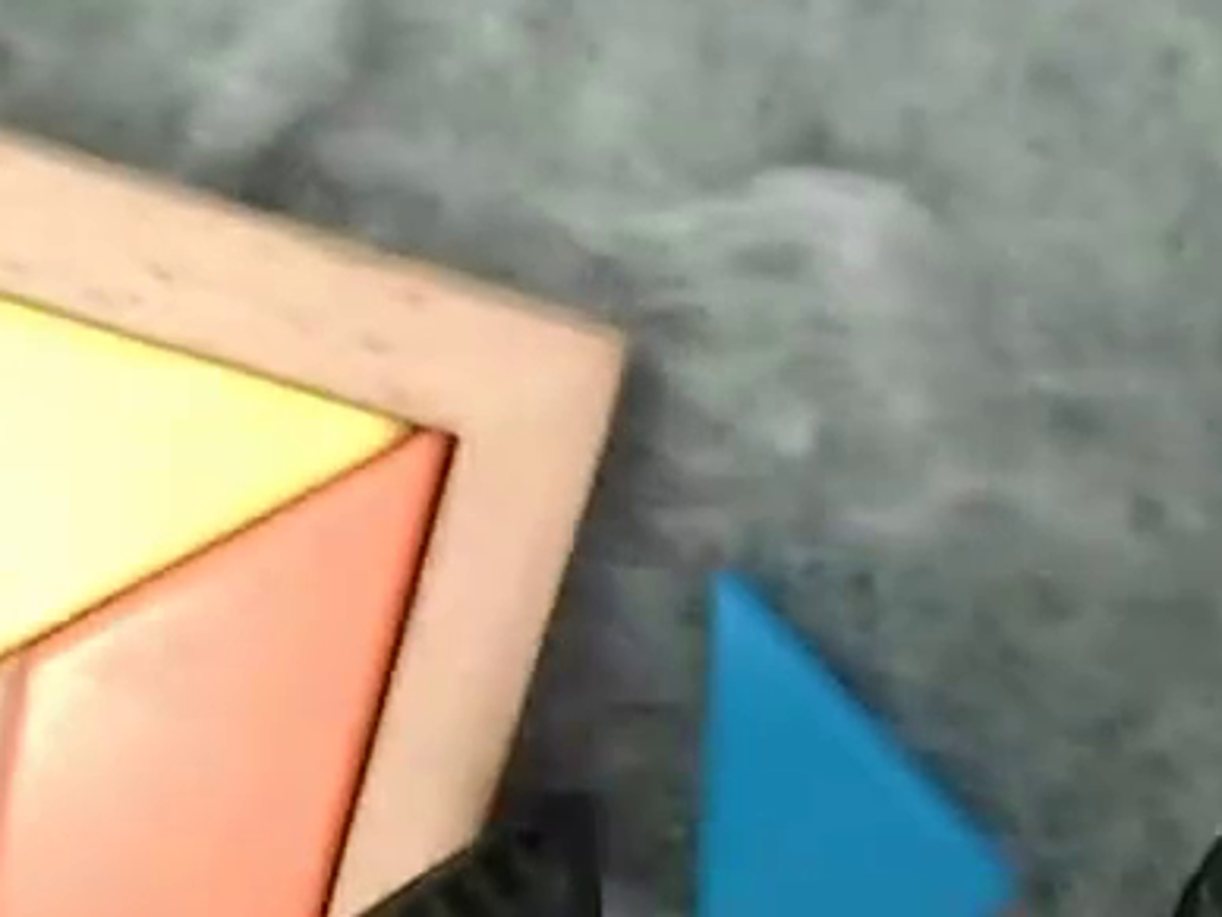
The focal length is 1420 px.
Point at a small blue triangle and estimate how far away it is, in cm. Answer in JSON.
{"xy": [817, 858], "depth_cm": 11.9}
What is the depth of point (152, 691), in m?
0.110
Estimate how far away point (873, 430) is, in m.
0.113
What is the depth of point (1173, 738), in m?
0.121
